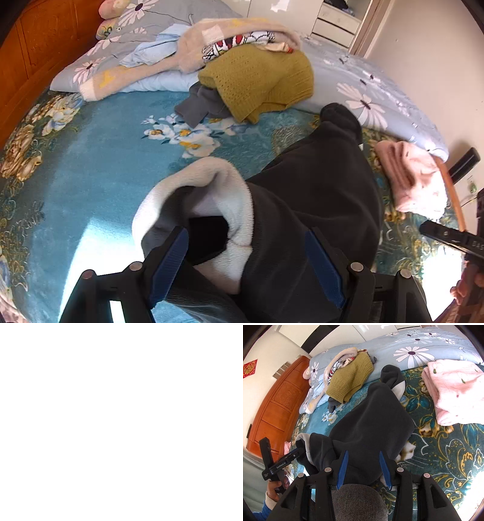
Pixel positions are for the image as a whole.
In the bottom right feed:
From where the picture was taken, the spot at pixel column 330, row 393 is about 45 cm away.
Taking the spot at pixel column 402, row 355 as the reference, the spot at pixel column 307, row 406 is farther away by 43 cm.
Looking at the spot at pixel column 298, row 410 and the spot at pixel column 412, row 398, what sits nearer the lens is the spot at pixel column 412, row 398.
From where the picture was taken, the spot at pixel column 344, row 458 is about 10 cm away.
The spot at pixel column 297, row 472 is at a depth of 50 cm.
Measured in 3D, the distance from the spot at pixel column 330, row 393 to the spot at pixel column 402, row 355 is 43 cm.
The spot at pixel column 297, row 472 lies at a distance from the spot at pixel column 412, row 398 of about 81 cm.
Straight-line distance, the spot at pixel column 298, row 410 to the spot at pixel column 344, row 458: 132 cm.
